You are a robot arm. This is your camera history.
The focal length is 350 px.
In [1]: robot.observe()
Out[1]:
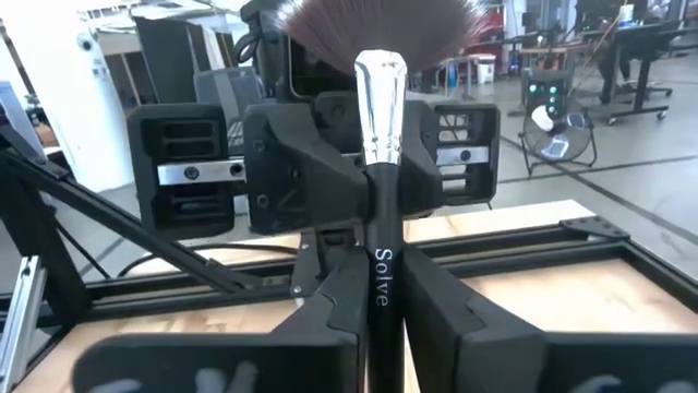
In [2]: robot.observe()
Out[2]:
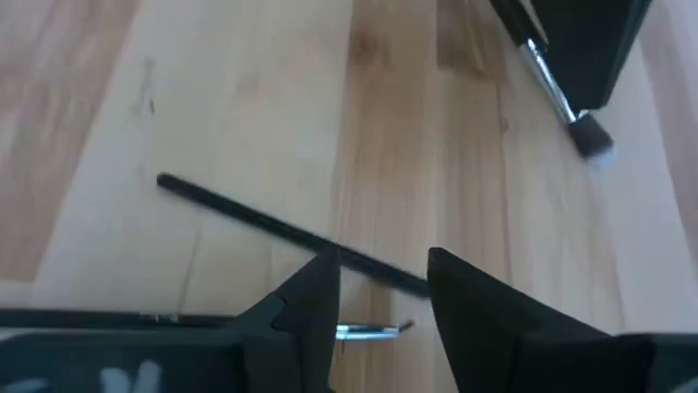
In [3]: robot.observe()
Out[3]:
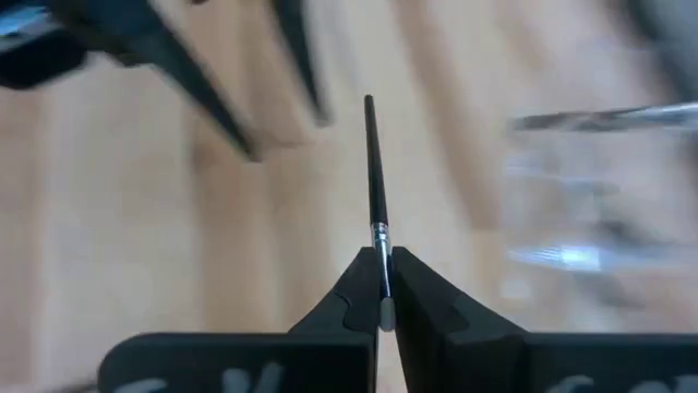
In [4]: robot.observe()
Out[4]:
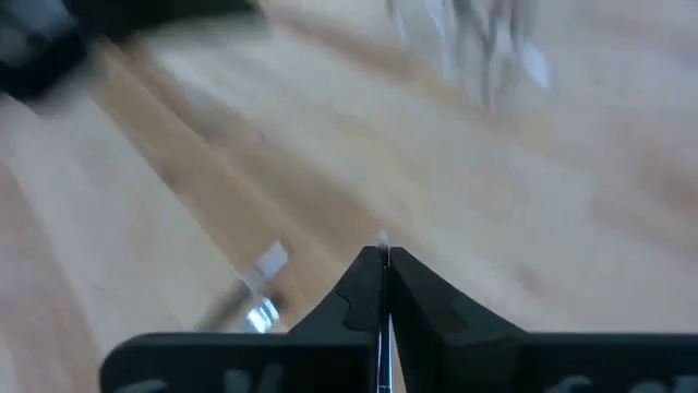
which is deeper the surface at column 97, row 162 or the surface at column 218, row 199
My answer is the surface at column 97, row 162.

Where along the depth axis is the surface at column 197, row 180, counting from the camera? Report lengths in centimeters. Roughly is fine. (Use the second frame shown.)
It's roughly 13 centimetres from the lens.

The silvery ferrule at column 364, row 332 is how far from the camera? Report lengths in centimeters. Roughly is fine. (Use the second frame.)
12 centimetres, roughly.

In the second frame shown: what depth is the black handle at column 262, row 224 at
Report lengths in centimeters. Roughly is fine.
12 centimetres or so.

